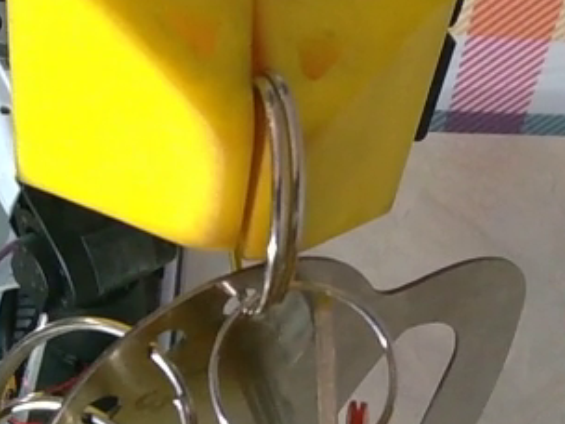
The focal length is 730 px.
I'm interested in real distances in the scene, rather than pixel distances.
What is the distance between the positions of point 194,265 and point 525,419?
246mm

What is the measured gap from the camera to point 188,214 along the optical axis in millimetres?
71

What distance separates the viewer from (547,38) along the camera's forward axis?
0.714 meters

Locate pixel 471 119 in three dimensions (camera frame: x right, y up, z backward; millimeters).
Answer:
(204, 99, -778)

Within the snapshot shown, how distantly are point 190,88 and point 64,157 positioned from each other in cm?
2.3

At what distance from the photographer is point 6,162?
40.7cm

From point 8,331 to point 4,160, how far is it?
0.510ft

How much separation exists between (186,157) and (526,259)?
56.2 centimetres

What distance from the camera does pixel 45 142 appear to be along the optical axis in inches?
3.22

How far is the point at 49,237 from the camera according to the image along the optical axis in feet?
1.273

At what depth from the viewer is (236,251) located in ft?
0.234

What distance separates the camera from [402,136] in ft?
0.274

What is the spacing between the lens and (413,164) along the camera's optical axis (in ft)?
2.209

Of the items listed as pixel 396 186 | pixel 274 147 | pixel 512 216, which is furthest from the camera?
pixel 512 216

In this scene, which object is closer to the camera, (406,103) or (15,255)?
(406,103)

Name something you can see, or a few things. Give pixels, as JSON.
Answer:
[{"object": "flat silver plate", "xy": [461, 330]}, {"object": "hanging ring", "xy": [303, 382]}]

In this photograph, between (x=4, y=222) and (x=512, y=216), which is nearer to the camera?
(x=4, y=222)

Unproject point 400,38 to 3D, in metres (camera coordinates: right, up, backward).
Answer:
(0.012, 0.018, -0.075)
